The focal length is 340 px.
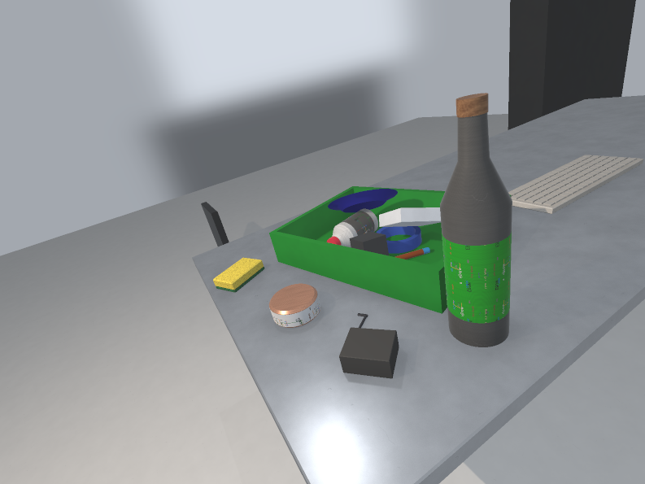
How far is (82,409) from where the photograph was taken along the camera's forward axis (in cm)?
139.3

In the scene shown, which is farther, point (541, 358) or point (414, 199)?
point (414, 199)

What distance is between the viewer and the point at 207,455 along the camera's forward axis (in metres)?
1.085

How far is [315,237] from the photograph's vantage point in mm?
840

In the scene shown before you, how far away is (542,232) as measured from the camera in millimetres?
648

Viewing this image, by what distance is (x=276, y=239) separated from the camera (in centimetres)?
74.2

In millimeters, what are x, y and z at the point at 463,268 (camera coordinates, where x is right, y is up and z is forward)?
(165, -30, 393)

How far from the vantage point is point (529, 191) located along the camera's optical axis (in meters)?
0.785

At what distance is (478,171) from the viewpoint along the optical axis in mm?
353

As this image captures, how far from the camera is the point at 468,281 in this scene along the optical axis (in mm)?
398

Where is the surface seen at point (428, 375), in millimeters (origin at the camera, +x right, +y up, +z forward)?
(130, -164, 414)

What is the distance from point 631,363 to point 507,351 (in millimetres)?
994

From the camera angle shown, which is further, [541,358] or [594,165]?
[594,165]

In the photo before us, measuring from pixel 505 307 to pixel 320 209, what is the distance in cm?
50.7

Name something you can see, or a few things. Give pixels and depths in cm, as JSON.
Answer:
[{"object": "box", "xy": [410, 217], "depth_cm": 61.8}, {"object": "bottle", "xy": [477, 234], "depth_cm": 36.6}, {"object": "plate", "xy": [363, 200], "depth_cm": 72.2}]

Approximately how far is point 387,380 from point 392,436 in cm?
7.3

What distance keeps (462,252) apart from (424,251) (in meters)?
0.276

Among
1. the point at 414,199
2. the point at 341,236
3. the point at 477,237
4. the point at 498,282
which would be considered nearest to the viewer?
the point at 477,237
